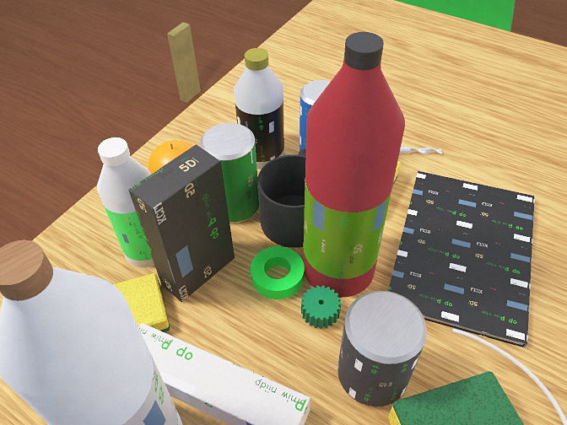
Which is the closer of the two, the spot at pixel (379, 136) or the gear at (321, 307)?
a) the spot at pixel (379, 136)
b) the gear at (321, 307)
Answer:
a
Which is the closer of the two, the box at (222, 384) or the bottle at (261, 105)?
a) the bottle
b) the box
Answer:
b
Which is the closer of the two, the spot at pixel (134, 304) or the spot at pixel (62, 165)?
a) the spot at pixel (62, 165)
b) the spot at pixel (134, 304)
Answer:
b
